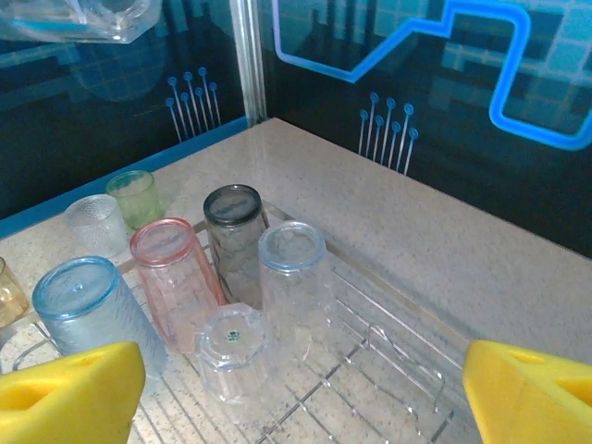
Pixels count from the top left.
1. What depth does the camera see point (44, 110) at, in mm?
~615 mm
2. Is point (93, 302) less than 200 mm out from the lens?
no
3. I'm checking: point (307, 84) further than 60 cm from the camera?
yes
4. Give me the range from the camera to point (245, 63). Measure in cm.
~83.0 cm
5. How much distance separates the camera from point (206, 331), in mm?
~324 mm
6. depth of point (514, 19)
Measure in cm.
~45.1 cm
